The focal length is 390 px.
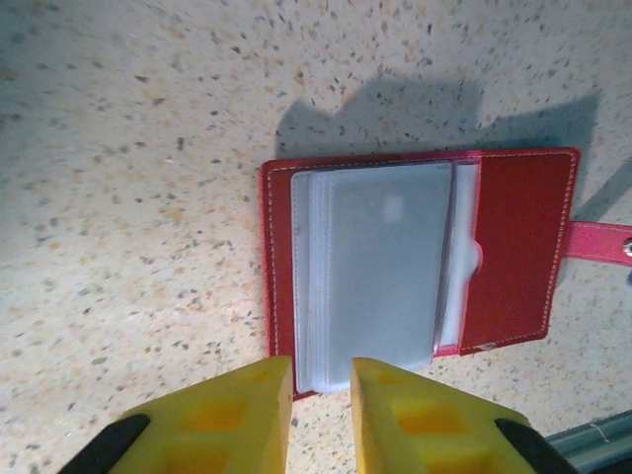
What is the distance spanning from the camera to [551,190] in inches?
7.29

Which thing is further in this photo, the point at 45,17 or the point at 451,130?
the point at 451,130

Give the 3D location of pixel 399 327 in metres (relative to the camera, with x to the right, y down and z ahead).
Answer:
(0.037, 0.040, 0.169)

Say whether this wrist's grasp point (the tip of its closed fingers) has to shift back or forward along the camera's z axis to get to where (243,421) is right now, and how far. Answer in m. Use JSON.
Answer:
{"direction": "back", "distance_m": 0.030}

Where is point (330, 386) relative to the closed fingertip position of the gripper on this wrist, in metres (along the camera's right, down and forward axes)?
(0.005, 0.030, 0.070)

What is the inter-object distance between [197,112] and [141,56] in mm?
22

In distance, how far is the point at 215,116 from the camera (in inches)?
5.05

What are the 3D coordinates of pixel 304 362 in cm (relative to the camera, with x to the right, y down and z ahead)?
(-0.5, 5.2, 15.9)

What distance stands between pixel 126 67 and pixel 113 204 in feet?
0.140

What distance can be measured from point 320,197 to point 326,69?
0.151 feet

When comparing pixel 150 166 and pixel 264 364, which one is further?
pixel 150 166

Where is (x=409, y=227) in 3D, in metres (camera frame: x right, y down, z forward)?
(0.038, -0.004, 0.156)

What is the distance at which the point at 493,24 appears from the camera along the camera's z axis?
0.158 m

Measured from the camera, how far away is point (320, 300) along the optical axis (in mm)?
152

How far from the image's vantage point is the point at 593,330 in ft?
0.826

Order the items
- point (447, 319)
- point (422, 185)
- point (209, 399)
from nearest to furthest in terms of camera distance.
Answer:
point (209, 399), point (422, 185), point (447, 319)

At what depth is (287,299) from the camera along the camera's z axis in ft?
0.489

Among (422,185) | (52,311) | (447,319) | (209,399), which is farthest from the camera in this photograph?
(447,319)

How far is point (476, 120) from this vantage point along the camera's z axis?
16.9 centimetres

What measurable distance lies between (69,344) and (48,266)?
2.9cm

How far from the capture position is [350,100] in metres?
0.144

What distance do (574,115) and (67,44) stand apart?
21.6cm

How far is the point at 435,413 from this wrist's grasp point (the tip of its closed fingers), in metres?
0.031

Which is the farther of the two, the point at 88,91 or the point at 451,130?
the point at 451,130

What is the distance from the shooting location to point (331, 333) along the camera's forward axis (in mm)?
157

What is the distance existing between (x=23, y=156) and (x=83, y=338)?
6.3 cm

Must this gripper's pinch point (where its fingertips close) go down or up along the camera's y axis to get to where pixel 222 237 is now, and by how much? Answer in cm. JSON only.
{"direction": "up", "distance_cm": 3.4}
